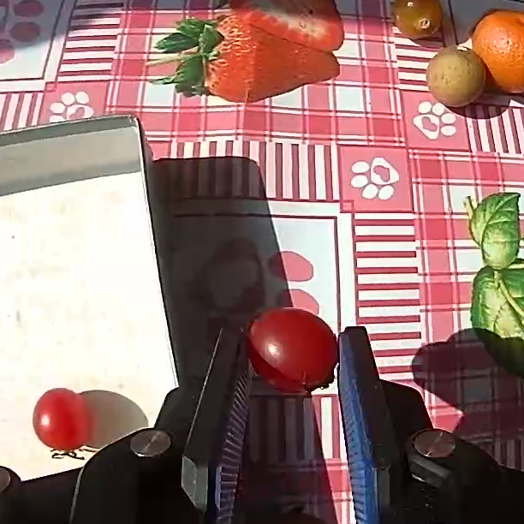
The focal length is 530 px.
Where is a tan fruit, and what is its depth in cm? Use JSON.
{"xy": [457, 76], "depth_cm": 20.6}
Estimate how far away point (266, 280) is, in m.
0.196
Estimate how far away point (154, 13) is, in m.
0.228
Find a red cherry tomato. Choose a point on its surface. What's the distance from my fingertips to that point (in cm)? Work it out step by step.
Where the fingertips would meet: at (293, 344), depth ≈ 13.1 cm
Red cherry tomato: at (290, 342), depth ≈ 11.4 cm
Ahead = object depth - fingertip depth = 11.4 - 13.1 = -1.7 cm
Right of the fingertips ≈ -0.1 cm
Down from the fingertips ≈ -0.5 cm
Distance = √(ahead² + right² + down²) = √((-1.7)² + (-0.1)² + (-0.5)²) = 1.8 cm
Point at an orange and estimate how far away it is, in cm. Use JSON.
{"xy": [514, 45], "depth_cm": 20.4}
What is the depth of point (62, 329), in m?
0.178
